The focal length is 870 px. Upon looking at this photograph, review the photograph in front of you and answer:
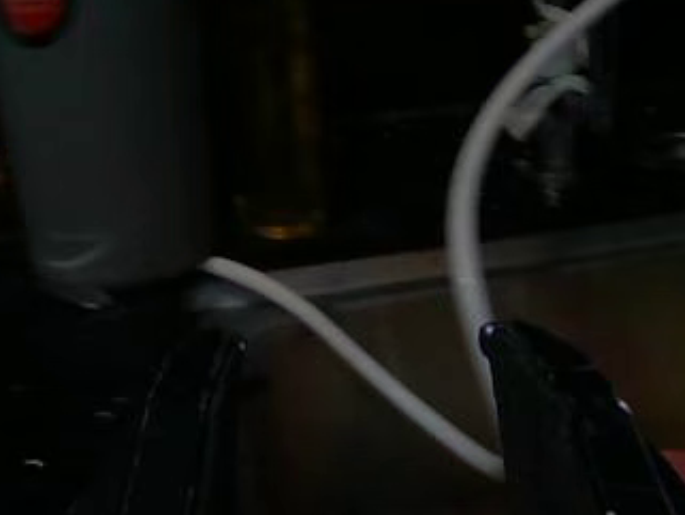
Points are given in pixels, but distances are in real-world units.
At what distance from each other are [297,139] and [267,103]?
0.029 meters

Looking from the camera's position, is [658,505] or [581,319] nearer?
[658,505]

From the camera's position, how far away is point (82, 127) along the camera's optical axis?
1.437 ft

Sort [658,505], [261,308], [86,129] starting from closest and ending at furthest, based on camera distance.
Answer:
[658,505] → [86,129] → [261,308]

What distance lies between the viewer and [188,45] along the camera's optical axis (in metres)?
0.459

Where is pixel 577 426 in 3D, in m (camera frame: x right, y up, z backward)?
(0.022, -0.016, -0.084)

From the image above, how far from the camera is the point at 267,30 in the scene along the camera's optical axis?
49.6cm

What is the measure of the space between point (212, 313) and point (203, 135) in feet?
0.330

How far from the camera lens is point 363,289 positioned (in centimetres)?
52.2

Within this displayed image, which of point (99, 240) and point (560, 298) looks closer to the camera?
point (99, 240)

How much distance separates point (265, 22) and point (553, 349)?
42.8cm

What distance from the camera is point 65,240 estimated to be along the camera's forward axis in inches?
18.24

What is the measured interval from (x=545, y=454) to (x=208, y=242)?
1.393ft

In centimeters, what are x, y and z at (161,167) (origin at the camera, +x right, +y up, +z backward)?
(-9.7, 4.8, -46.1)

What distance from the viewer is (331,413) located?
1.673 ft

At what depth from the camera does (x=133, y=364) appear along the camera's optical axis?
15.48 inches

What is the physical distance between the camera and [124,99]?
0.438 meters

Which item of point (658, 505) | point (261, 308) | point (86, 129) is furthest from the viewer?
point (261, 308)

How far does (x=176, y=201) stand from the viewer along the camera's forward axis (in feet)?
1.550

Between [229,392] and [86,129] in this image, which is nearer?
[229,392]

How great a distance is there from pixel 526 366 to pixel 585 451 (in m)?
0.017

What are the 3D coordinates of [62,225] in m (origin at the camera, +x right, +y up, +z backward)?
(-0.150, 0.017, -0.461)

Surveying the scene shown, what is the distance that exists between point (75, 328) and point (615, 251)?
332mm
